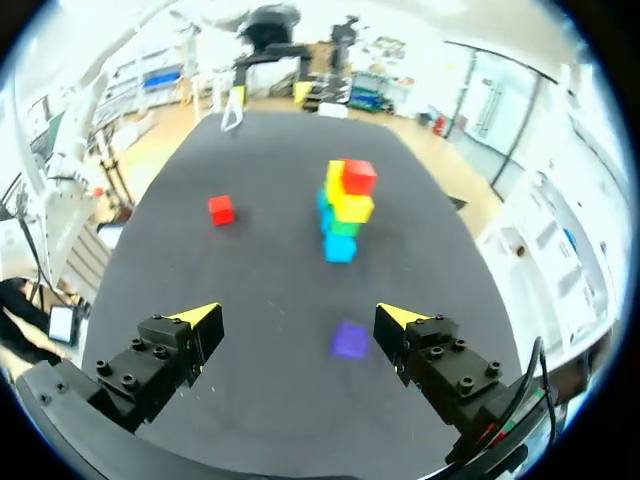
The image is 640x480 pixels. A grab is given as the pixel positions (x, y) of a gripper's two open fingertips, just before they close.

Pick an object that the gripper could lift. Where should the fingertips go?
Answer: [[323, 336], [369, 349]]

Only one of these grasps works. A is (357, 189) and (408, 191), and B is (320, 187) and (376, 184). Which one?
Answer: B

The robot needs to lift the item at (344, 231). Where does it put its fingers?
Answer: [[318, 183], [376, 183]]

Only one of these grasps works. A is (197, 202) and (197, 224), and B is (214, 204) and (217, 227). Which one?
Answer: B

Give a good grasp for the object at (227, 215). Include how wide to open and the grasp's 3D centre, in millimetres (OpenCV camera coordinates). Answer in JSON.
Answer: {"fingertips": [[205, 217], [238, 210]], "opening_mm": 51, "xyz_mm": [-126, -29, 297]}

